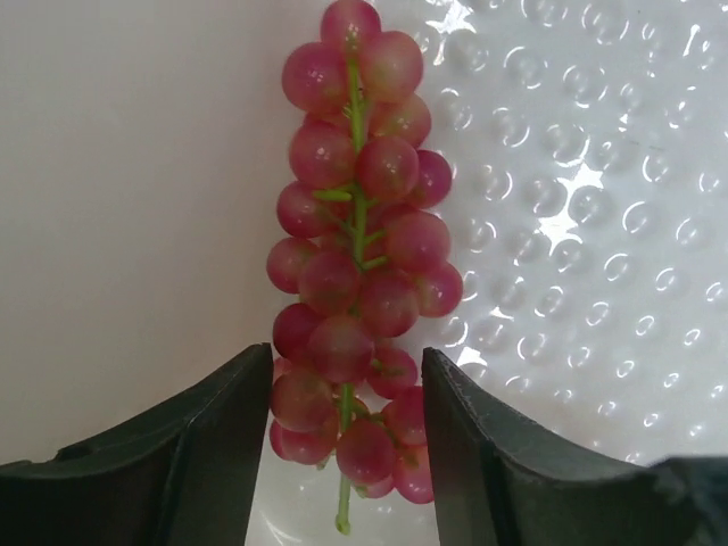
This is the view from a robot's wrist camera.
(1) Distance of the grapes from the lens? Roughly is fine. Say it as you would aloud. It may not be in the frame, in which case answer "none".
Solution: six inches
